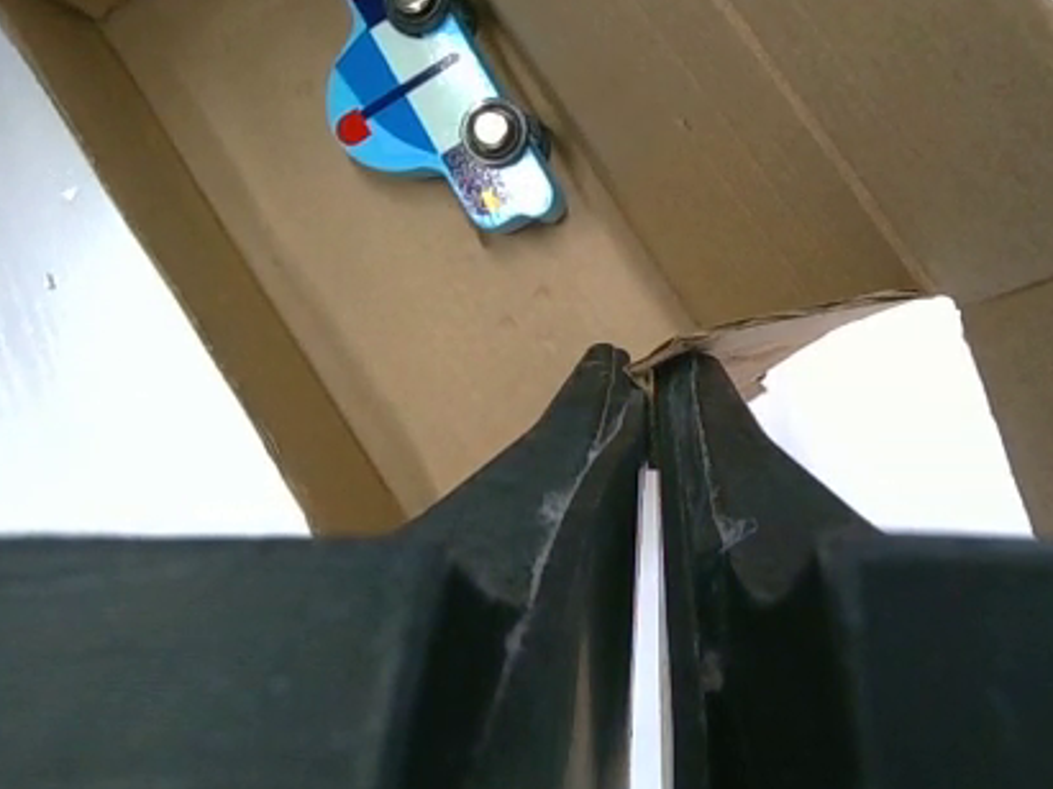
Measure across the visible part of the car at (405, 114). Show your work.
Real size ≈ 4.0 cm
Endpoints: (347, 151), (484, 66)
Apparent size = √((484 - 347)² + (151 - 66)²) = 161 px
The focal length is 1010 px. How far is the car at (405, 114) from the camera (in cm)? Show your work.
Distance = focal length · real size / apparent size = 1010 · 4.0 / 161 = 25.1 cm
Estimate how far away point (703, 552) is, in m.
0.075
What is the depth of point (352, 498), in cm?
23.7
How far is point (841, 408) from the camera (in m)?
0.256
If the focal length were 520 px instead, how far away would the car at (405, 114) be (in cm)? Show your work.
Distance = focal length · real size / apparent size = 520 · 4.0 / 161 = 12.9 cm
